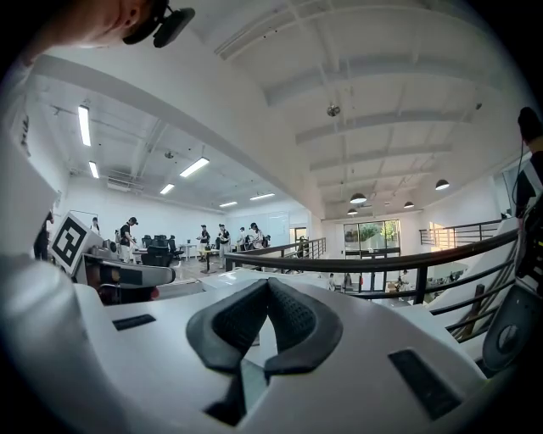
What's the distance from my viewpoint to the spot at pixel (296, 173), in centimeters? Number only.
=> 322.6
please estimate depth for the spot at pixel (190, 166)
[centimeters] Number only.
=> 278.3
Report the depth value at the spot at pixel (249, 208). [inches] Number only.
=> 256.5
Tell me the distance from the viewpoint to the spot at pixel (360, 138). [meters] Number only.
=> 3.018
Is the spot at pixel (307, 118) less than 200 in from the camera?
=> Yes.
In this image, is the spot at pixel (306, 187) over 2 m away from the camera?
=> Yes.
